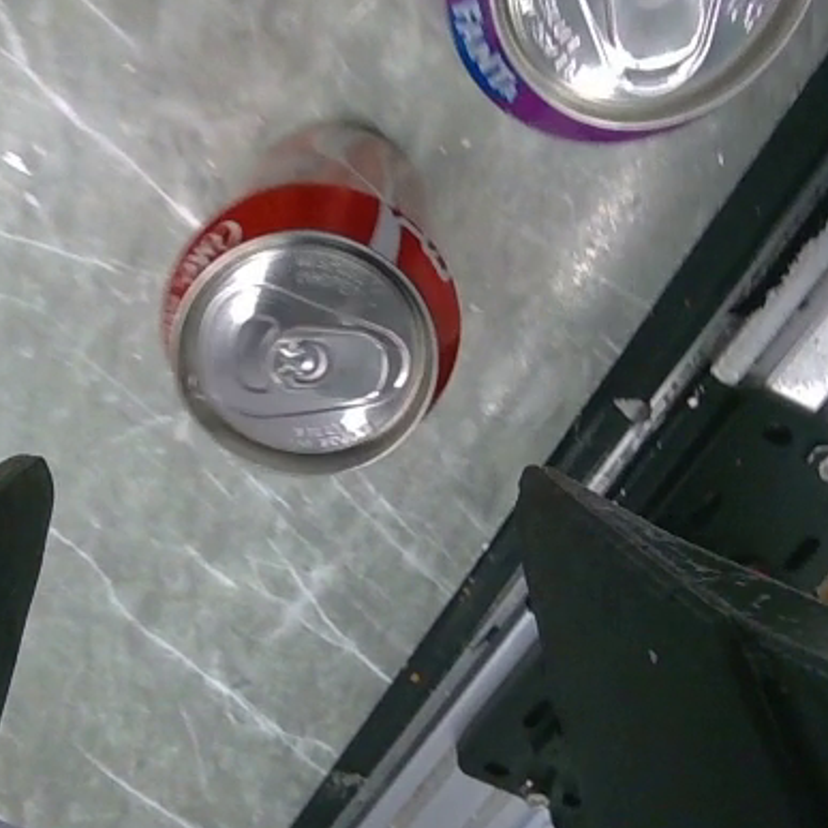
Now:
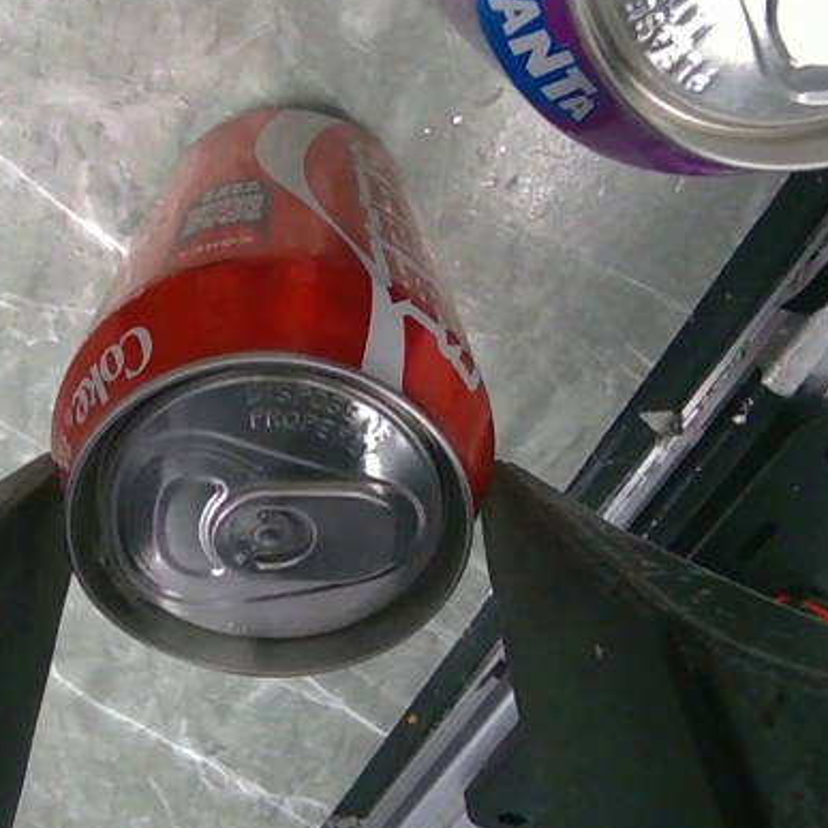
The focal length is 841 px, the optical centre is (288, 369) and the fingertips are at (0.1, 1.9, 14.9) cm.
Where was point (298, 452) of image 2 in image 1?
[326, 302]
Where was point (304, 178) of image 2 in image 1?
[344, 156]
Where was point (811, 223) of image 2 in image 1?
[753, 245]
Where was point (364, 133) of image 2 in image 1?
[394, 147]
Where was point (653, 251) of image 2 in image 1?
[617, 254]
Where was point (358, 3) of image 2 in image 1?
[394, 53]
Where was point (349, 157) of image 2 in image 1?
[378, 155]
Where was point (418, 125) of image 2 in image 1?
[435, 145]
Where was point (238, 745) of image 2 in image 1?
[261, 681]
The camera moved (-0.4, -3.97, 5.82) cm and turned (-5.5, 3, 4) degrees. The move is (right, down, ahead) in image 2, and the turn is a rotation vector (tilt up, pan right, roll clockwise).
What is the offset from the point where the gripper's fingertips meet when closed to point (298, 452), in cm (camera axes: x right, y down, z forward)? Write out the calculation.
In image 1: (326, 302)
Lens distortion: small
Without the rotation = (326, 302) rotated by (5.5, -3, -4) degrees = (274, 219)
Shift in y = 219 - 452 = -233 px
Pixels from centre = 219 - 369 = -150 px
Depth = (focal length × move down - pixels from centre × move ahead) / shift = (841 × (-3.97) - (-150) × 5.82) / (-233) = (-3338.77 - (-873)) / (-233) = -2465.77 / (-233) = 10.6 cm
Right of the camera = (x - centre x) × depth / focal length = (298 - 288) × 10.6 / 841 = 0.1 cm
Down from the camera = (y - centre y) × depth / focal length = (452 - 369) × 10.6 / 841 = 1.0 cm
From the fingertips = (right, down, depth) - fingertips = (0.1, 1.0, 10.6) - (0.1, 1.9, 14.9) = (0.0, -0.9, -4.3) cm
Between the fingers? no
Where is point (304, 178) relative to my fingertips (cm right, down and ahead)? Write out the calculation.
In image 1: (344, 156)
Lens distortion: small
Without the rotation = (344, 156) rotated by (5.5, -3, -4) degrees = (283, 66)
Shift in y = 66 - 178 = -112 px
Pixels from centre = 66 - 369 = -303 px
Depth = (focal length × move down - pixels from centre × move ahead) / shift = (841 × (-3.97) - (-303) × 5.82) / (-112) = (-3338.77 - (-1763.46)) / (-112) = -1575.31 / (-112) = 14.1 cm
Right of the camera = (x - centre x) × depth / focal length = (304 - 288) × 14.1 / 841 = 0.3 cm
Down from the camera = (y - centre y) × depth / focal length = (178 - 369) × 14.1 / 841 = -3.2 cm
From the fingertips = (right, down, depth) - fingertips = (0.3, -3.2, 14.1) - (0.1, 1.9, 14.9) = (0.2, -5.1, -0.8) cm
Between the fingers? no
